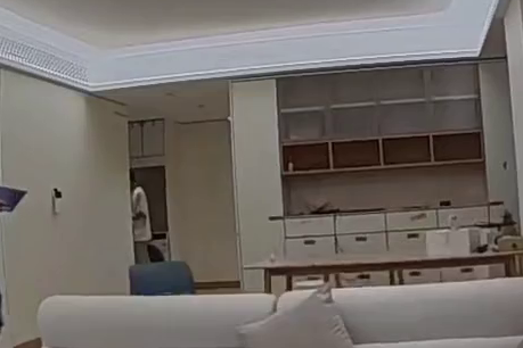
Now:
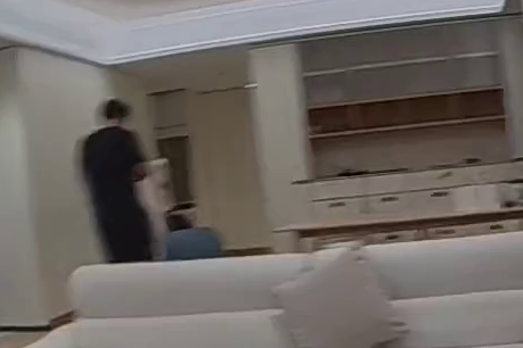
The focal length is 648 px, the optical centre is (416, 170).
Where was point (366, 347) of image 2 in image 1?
out of view
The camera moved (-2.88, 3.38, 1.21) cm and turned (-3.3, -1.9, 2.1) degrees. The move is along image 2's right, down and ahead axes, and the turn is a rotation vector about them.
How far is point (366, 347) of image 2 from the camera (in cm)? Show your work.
Same point in image 1: out of view, so can't triangulate
Depth by eye ≈ 245.2 cm
